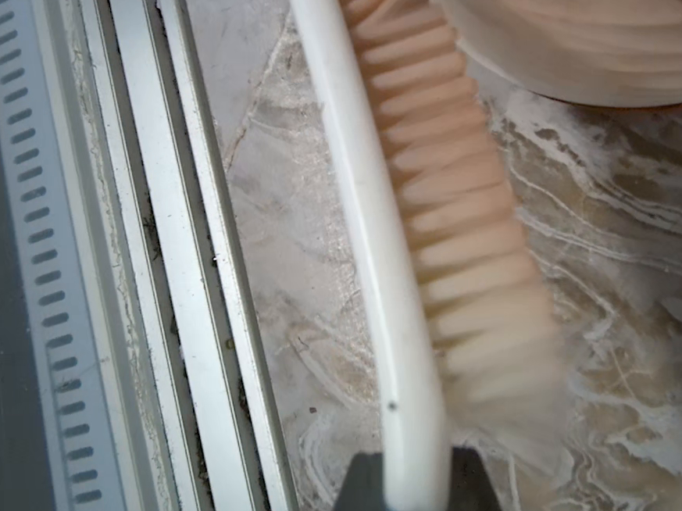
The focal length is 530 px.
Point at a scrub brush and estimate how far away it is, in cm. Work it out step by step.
Location: (467, 344)
Opposite edges: (365, 308), (542, 283)
Span in the image = sqrt((542 - 365)^2 + (308 - 283)^2) = 179 px
Physical span ≈ 3.0 cm
Distance = focal length * physical span / span in the image = 530 * 3.0 / 179 = 8.9 cm
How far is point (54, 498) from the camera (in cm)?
27.8
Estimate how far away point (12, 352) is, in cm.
28.9
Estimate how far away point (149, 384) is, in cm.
26.8
